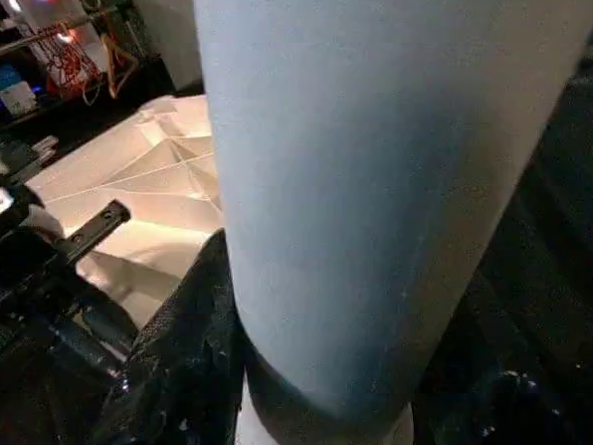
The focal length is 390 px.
Operator: Quick one: the point at column 432, row 147 or the point at column 155, row 126, which is farther out from the camera?
Robot: The point at column 155, row 126
Operator: Quick one: the leg at column 377, row 179 or the point at column 310, row 413, which is farther out from the camera?
Robot: The point at column 310, row 413
Operator: Quick one: the point at column 176, row 127 or the point at column 265, row 389, which is farther out from the camera?
Robot: The point at column 176, row 127
Operator: Camera distance of the point at column 408, row 361? (Unit: inches) A rough figure will do.
Robot: 3 inches
Operator: I want to know how far the point at column 176, row 303 is from the camera. (Unit: inches) A rough figure will do.
Robot: 3 inches
Operator: Straight-line distance, the leg at column 377, row 179 to the point at column 155, row 126? (Unit: inches) A rough figure will do.
Robot: 22 inches
